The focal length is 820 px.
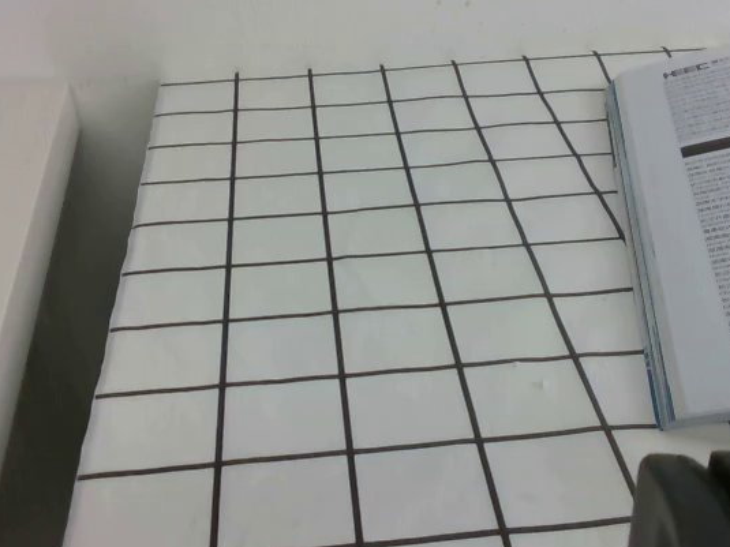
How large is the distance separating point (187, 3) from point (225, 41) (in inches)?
1.32

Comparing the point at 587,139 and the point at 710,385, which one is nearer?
the point at 710,385

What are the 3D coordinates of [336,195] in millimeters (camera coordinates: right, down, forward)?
(-16, -43, 460)

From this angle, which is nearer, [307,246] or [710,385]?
[710,385]

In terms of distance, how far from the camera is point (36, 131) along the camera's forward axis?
0.524 meters

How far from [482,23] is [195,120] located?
8.08 inches

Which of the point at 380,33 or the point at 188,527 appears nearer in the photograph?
the point at 188,527

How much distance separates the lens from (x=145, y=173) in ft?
1.589

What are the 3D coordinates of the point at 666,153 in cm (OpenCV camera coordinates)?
(16.2, -6.4, 44.5)

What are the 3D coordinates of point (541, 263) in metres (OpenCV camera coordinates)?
(0.087, -0.005, 0.407)

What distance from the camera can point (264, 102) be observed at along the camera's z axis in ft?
1.797

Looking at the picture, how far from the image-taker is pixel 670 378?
0.340 metres

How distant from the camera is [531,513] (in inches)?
11.58

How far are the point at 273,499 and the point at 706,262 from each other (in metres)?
0.226

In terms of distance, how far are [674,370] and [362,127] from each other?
256mm

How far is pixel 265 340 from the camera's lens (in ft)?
1.210

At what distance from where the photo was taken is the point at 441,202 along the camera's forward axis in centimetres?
45.2

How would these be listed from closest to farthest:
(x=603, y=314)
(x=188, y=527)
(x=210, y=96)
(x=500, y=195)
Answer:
(x=188, y=527) < (x=603, y=314) < (x=500, y=195) < (x=210, y=96)

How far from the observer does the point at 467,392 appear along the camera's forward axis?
34.1cm

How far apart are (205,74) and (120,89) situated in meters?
0.059

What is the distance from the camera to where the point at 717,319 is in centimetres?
35.6

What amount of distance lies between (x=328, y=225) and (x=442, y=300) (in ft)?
0.277

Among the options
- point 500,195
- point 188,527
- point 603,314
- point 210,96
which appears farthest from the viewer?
point 210,96
